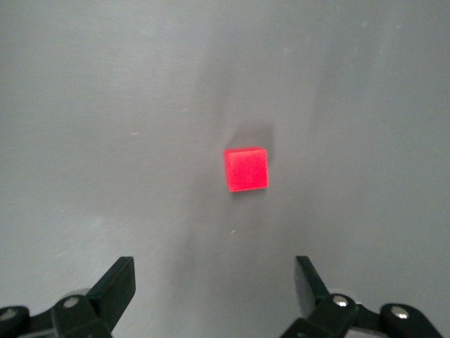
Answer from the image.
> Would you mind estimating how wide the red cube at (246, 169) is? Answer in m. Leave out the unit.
0.038
